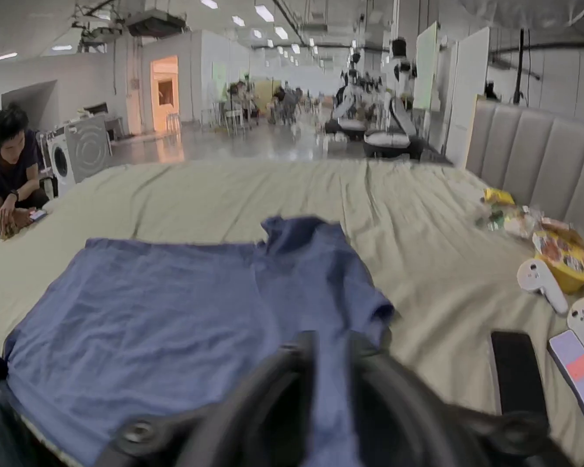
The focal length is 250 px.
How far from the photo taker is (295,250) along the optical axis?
0.453 meters

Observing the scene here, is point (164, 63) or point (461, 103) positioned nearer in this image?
point (461, 103)

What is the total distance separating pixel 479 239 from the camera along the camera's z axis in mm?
462

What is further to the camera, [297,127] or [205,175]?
[297,127]

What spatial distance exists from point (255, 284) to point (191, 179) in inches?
25.13

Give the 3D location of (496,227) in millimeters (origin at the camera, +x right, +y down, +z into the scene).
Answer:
(526, -13, 494)

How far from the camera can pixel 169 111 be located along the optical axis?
20.665 feet

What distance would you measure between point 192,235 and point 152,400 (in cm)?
36.3

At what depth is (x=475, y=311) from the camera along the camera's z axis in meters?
0.298

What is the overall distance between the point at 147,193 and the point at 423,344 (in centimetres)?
87.6

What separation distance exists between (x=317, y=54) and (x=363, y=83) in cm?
476.9

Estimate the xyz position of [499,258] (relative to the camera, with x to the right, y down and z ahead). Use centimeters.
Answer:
(43.4, 5.7, 39.4)

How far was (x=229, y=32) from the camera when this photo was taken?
19.016 feet

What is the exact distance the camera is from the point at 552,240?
13.44 inches

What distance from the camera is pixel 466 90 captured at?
6.799 feet

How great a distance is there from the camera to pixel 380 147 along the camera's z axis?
2.567 m

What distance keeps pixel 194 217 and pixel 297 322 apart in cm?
41.1

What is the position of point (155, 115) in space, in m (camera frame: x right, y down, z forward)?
(-4.186, -3.399, 6.191)

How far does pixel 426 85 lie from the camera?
285.9cm

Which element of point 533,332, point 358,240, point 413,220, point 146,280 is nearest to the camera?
point 533,332

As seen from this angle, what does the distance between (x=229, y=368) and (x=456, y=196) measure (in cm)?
77.2

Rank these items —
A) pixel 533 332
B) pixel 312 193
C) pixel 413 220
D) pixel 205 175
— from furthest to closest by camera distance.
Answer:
pixel 205 175 → pixel 312 193 → pixel 413 220 → pixel 533 332

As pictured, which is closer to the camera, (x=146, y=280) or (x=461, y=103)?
(x=146, y=280)
